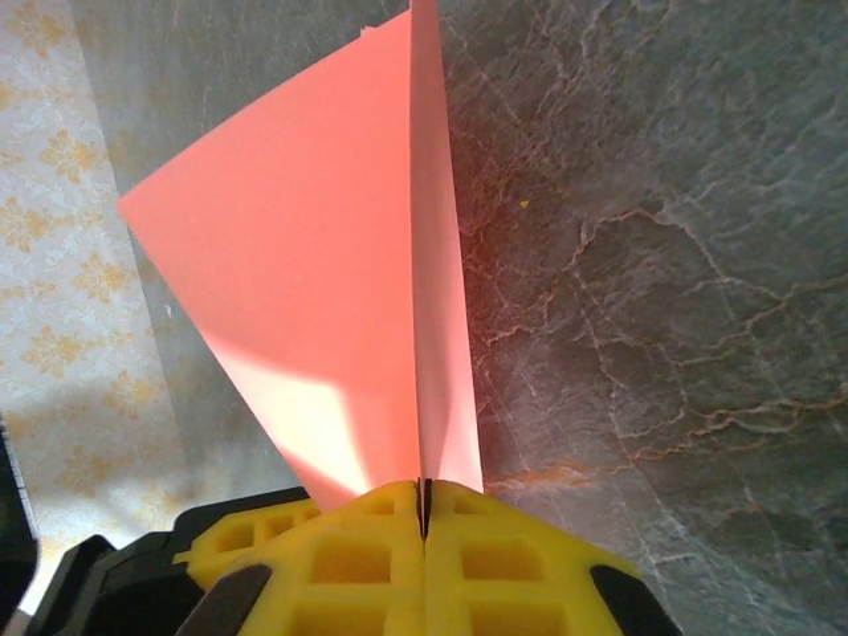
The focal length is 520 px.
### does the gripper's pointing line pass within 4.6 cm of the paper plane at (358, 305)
Yep

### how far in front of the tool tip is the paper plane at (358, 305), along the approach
37 mm forward.

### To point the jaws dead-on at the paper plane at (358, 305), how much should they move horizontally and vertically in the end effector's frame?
16 mm left / 23 mm up.

